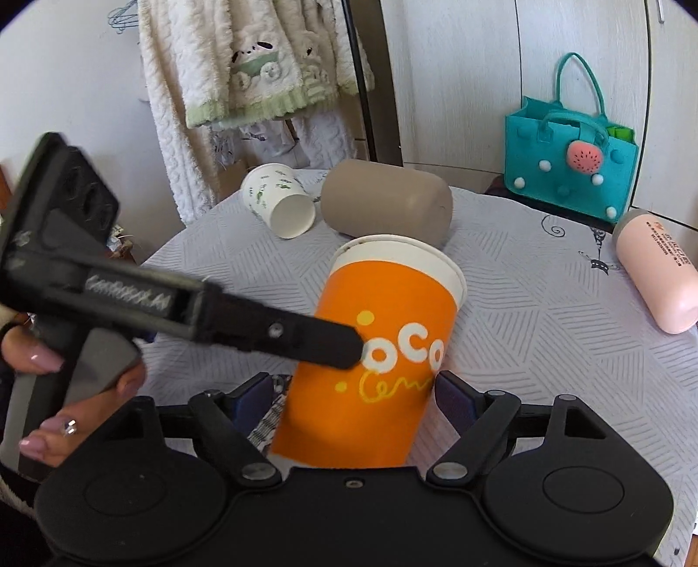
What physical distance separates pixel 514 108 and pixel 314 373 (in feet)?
2.728

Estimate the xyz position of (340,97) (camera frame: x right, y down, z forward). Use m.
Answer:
(-0.033, -0.625, 0.838)

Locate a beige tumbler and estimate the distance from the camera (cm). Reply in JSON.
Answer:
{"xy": [388, 205], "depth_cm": 25.1}

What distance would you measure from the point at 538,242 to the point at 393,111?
0.847 metres

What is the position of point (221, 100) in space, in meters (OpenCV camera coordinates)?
(-0.264, -0.415, 0.529)

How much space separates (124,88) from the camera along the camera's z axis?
86.1 cm

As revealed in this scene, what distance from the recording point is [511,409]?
0.081 metres

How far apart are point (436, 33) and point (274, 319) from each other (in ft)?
2.822

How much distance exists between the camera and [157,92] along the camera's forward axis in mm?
624

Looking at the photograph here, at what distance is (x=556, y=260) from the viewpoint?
0.255 metres

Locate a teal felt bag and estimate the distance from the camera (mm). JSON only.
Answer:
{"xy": [572, 162], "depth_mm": 474}

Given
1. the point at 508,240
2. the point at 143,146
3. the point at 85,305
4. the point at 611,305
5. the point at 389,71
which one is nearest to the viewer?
the point at 85,305

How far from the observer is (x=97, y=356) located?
0.107 meters

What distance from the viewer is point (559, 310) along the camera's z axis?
0.707ft

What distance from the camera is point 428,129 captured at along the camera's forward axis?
31.16 inches

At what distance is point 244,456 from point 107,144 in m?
1.483

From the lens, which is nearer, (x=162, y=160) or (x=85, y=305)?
(x=85, y=305)

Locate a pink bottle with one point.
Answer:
(659, 279)

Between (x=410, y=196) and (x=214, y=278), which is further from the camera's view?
(x=214, y=278)

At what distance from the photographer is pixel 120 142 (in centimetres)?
97.3
